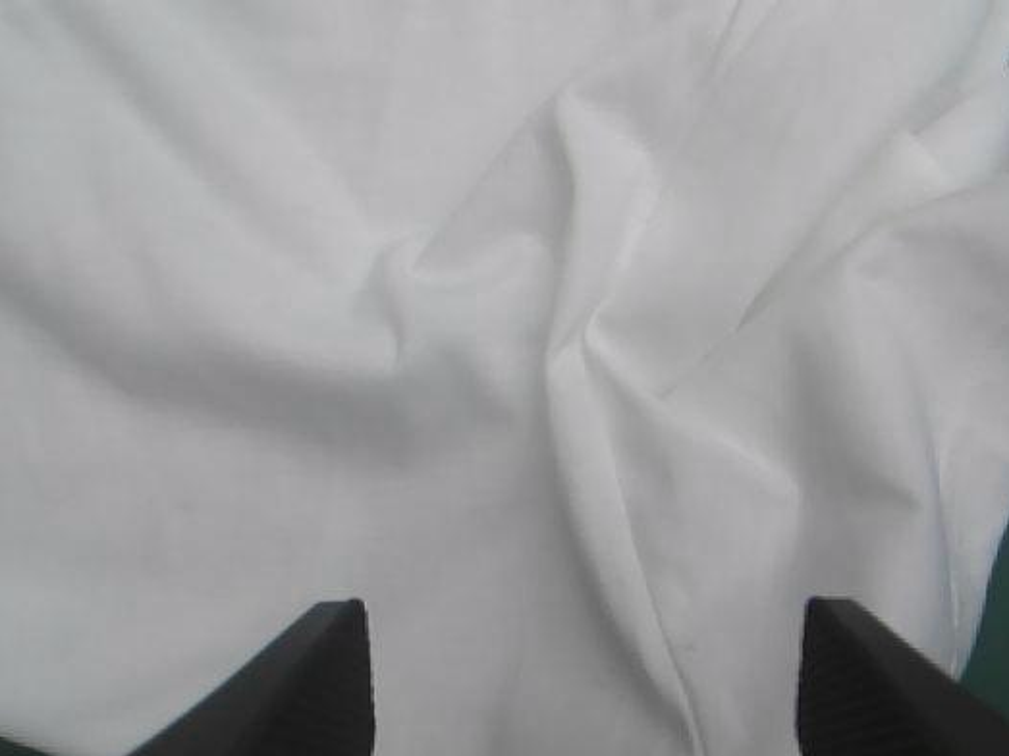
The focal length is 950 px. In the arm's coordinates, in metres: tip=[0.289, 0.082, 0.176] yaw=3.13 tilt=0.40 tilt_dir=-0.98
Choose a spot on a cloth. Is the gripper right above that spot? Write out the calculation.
Cloth: pixel (583, 336)
Spot straight below the gripper: (660, 557)
Offset right in the picture ≈ -0.021 m
Offset up in the picture ≈ 0.048 m
Picture right, in the arm's axes = (cos(yaw), sin(yaw)) = (cos(3.13), sin(3.13)) = (-1.000, 0.012)
Picture up, in the arm's axes = (-sin(yaw), cos(yaw)) = (-0.012, -1.000)
Move = offset right × picture right + offset up × picture up = -0.021 × (-1.000, 0.012) + 0.048 × (-0.012, -1.000) = (0.020, -0.048) m
Target = tip + move = (0.289, 0.082) + (0.020, -0.048) = (0.309, 0.034) m
Distance to move = √(0.020² + (-0.048)²) = 0.052 m
Lined up (within 0.02 m)? 0.052 ≥ 0.02, so no
